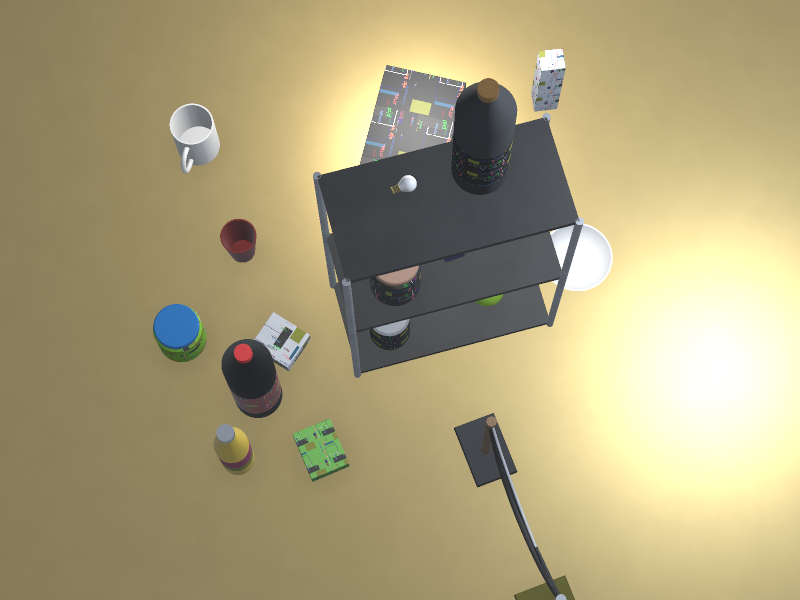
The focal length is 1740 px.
spatial distance the bottle at pixel (233, 450) to the jar at pixel (179, 333) (feet): 0.9
depth of the point at (243, 446) (feet): 9.8
the bowl at pixel (586, 258) observed depth (feet): 10.6
the jar at pixel (179, 333) depth (feet): 10.2
lens-to-point at (760, 117) distance (feet): 10.9
the bottle at pixel (233, 450) distance to camera (feet): 9.8
camera range to the point at (209, 5) (feet): 11.1
